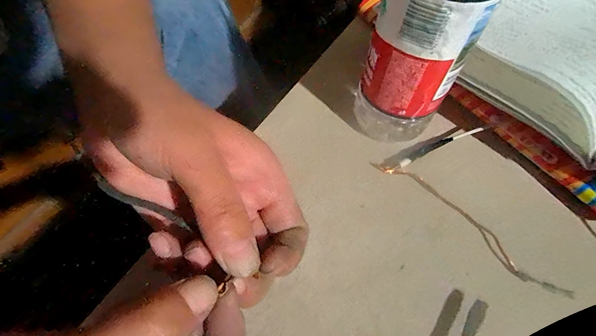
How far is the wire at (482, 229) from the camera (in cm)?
22.5
